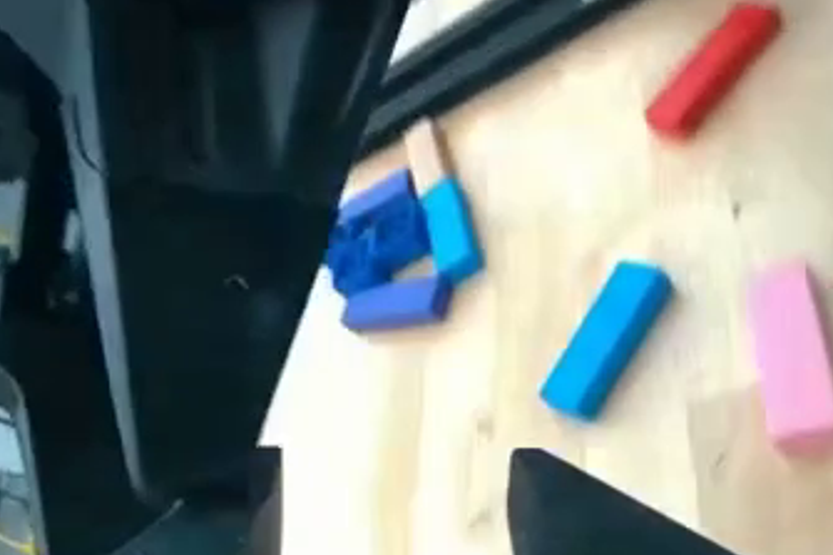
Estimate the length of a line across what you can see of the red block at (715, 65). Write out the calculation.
True size ~ 7.9 cm
Opposite edges: (659, 134), (766, 6)
Size in the image = sqrt((766 - 659)**2 + (134 - 6)**2) = 167 px
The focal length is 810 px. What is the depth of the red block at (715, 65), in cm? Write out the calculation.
Distance = focal length * true size / size in the image = 810 * 7.9 / 167 = 38.3 cm
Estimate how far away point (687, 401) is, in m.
0.335
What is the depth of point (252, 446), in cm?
9.5
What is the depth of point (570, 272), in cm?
41.8
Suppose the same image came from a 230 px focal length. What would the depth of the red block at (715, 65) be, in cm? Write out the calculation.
Distance = focal length * true size / size in the image = 230 * 7.9 / 167 = 10.9 cm
